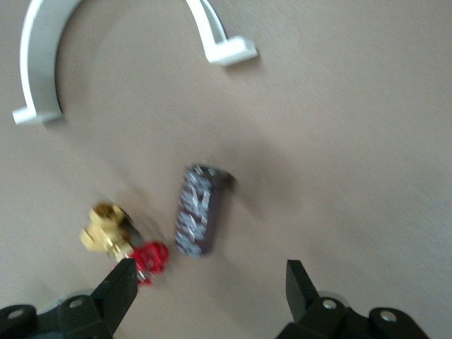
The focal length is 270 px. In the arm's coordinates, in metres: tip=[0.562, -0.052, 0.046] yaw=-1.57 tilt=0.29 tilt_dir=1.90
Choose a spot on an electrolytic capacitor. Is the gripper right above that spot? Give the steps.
Electrolytic capacitor: pixel (201, 210)
Spot straight below the gripper: (233, 240)
Gap right in the image ≈ -0.014 m
Gap up in the image ≈ 0.033 m
Image right, in the arm's axes = (cos(yaw), sin(yaw)) = (cos(-1.57), sin(-1.57)) = (0.001, -1.000)
Image up, in the arm's axes = (-sin(yaw), cos(yaw)) = (1.000, 0.001)
Move = gap right * image right + gap up * image up = -0.014 * (0.001, -1.000) + 0.033 * (1.000, 0.001) = (0.033, 0.014) m
Goal = tip + move = (0.562, -0.052) + (0.033, 0.014) = (0.595, -0.038) m
Distance to move = sqrt(0.033^2 + 0.014^2) = 0.036 m
Lined up (within 0.02 m)? 0.036 >= 0.02, so no
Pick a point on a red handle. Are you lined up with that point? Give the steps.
Red handle: pixel (152, 258)
Spot straight below the gripper: (233, 240)
Gap right in the image ≈ -0.055 m
Gap up in the image ≈ -0.008 m
Image right, in the arm's axes = (cos(yaw), sin(yaw)) = (cos(-1.57), sin(-1.57)) = (0.001, -1.000)
Image up, in the arm's axes = (-sin(yaw), cos(yaw)) = (1.000, 0.001)
Move = gap right * image right + gap up * image up = -0.055 * (0.001, -1.000) + (-0.008) * (1.000, 0.001) = (-0.008, 0.055) m
Goal = tip + move = (0.562, -0.052) + (-0.008, 0.055) = (0.554, 0.003) m
Distance to move = sqrt((-0.008)^2 + 0.055^2) = 0.056 m
Lined up (within 0.02 m)? 0.056 >= 0.02, so no
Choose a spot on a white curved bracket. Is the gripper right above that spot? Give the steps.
White curved bracket: pixel (42, 63)
Spot straight below the gripper: (233, 240)
Gap right in the image ≈ -0.150 m
Gap up in the image ≈ 0.141 m
Image right, in the arm's axes = (cos(yaw), sin(yaw)) = (cos(-1.57), sin(-1.57)) = (0.001, -1.000)
Image up, in the arm's axes = (-sin(yaw), cos(yaw)) = (1.000, 0.001)
Move = gap right * image right + gap up * image up = -0.150 * (0.001, -1.000) + 0.141 * (1.000, 0.001) = (0.141, 0.150) m
Goal = tip + move = (0.562, -0.052) + (0.141, 0.150) = (0.703, 0.098) m
Distance to move = sqrt(0.141^2 + 0.150^2) = 0.206 m
Lined up (within 0.02 m)? 0.206 >= 0.02, so no
